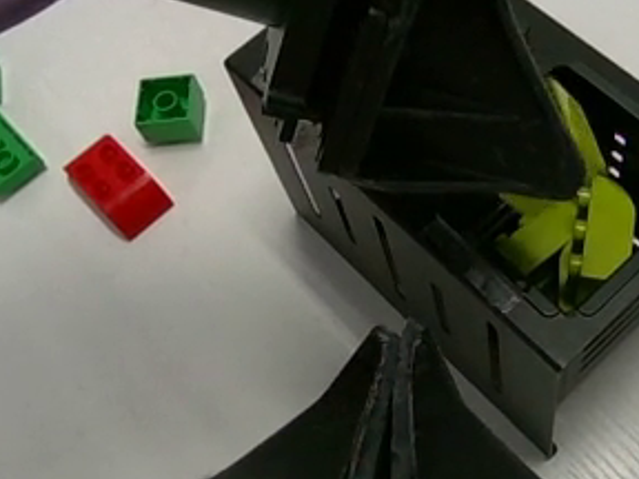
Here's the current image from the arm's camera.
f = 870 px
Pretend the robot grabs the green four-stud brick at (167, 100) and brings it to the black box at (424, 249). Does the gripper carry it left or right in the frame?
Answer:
right
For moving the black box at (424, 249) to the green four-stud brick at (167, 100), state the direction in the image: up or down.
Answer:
up
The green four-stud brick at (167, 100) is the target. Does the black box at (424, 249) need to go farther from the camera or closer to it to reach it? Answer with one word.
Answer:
farther
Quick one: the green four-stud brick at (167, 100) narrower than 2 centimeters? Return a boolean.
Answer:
False
